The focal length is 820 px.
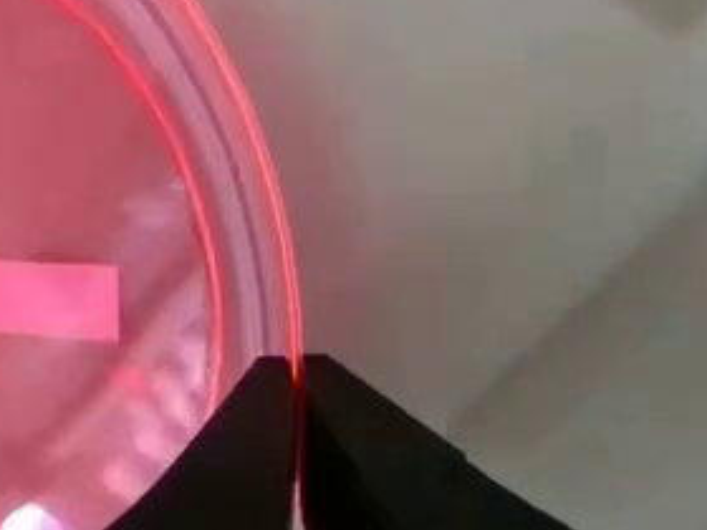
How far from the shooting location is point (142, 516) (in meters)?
0.062

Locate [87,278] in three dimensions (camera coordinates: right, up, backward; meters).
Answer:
(-0.044, -0.002, -0.129)

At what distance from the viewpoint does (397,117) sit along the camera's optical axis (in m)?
0.114

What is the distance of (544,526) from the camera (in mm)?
66

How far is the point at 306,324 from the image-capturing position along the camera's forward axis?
0.401 ft

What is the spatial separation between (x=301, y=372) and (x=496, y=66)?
0.047 metres

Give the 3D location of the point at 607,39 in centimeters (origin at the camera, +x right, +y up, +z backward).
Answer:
(3.0, 2.8, -10.5)

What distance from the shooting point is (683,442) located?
0.111 m

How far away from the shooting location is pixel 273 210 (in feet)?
0.393

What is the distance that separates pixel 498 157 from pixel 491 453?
4.1 cm

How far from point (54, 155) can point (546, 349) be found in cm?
8.0

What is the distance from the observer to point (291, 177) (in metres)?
0.119

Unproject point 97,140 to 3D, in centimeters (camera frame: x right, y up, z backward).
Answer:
(-4.1, 2.0, -12.5)

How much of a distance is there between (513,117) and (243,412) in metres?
0.053

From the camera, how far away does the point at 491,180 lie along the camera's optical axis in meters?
0.112

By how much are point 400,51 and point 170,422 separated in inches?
2.64

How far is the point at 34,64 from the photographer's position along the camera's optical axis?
4.93 inches
